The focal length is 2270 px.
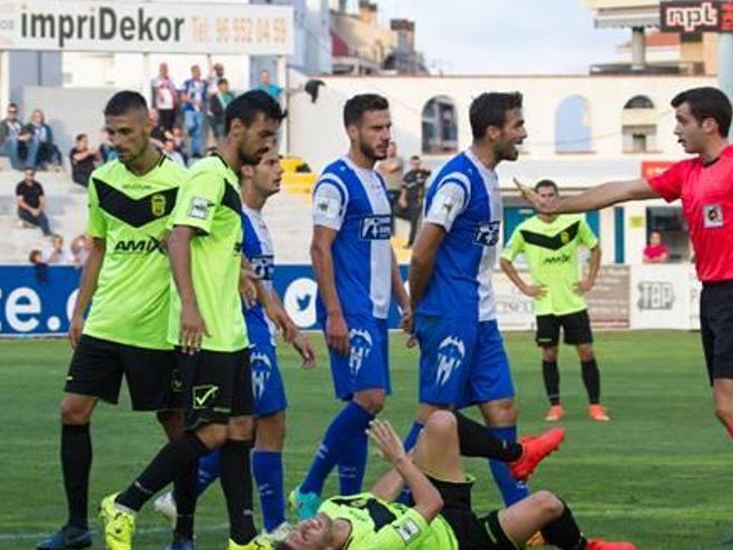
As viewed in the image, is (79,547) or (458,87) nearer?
(79,547)

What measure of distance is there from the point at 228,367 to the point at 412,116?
55539mm

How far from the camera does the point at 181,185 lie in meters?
11.0

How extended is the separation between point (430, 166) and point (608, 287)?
21154mm

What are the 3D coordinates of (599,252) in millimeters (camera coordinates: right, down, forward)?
(2290, -219, 22392)

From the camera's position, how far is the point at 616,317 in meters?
41.1

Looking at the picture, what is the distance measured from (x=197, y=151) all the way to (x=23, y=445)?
1172 inches

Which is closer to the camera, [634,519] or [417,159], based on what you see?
[634,519]

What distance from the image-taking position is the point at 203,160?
10.8 metres

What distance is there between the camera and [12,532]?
38.8ft

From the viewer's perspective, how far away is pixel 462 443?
11.2 meters

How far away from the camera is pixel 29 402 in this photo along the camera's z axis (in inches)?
895

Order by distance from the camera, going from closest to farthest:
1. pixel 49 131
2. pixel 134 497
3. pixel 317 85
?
1. pixel 134 497
2. pixel 49 131
3. pixel 317 85

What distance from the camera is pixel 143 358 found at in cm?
1127

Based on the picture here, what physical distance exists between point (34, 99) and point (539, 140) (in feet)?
63.5

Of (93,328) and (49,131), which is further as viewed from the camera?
(49,131)

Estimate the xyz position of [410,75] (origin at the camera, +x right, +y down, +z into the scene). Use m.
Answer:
(1.32, -5.99, 68.19)

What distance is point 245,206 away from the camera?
12211 millimetres

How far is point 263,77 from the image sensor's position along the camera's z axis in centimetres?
5137

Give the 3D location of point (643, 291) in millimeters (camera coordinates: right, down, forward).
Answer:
(5014, 301, 41159)

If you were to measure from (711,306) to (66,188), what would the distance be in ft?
117

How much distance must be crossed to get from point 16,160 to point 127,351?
3656cm

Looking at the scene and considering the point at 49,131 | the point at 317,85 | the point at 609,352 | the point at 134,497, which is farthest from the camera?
the point at 317,85
